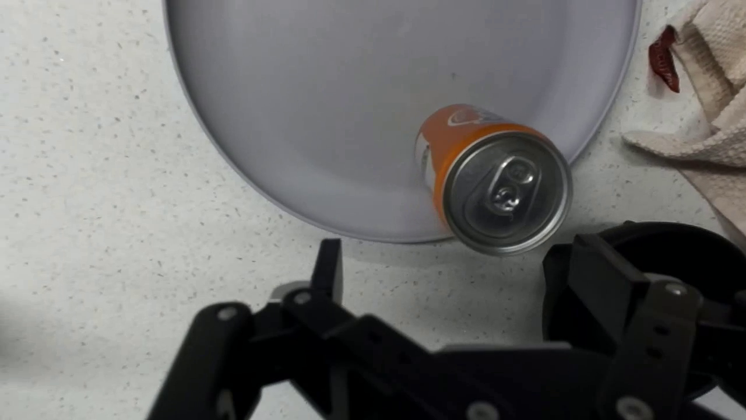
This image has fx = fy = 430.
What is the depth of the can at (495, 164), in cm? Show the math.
Real size ≈ 5.3 cm
Edges: (465, 243), (513, 121)
Size in the image = √((513 − 465)² + (243 − 121)²) = 131 px
Distance from the camera = focal length × real size ÷ size in the image = 430 × 5.3 ÷ 131 = 17.4 cm
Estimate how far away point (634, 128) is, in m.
0.271
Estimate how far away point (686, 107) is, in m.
0.268
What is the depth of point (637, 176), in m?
0.281
